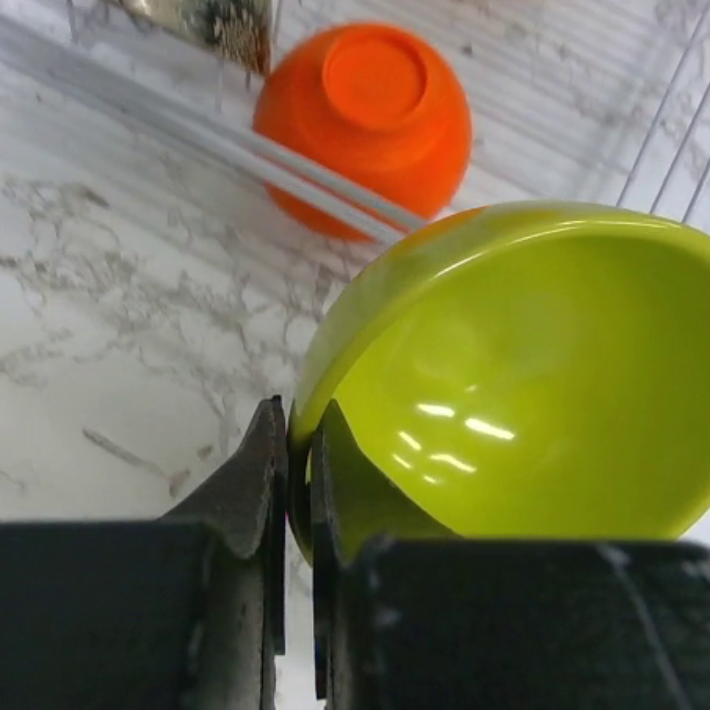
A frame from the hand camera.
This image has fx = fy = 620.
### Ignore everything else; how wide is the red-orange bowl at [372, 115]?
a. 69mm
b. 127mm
a

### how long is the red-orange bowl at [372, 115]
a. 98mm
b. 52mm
a

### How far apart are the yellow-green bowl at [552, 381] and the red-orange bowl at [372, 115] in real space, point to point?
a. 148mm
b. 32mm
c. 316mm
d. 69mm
a

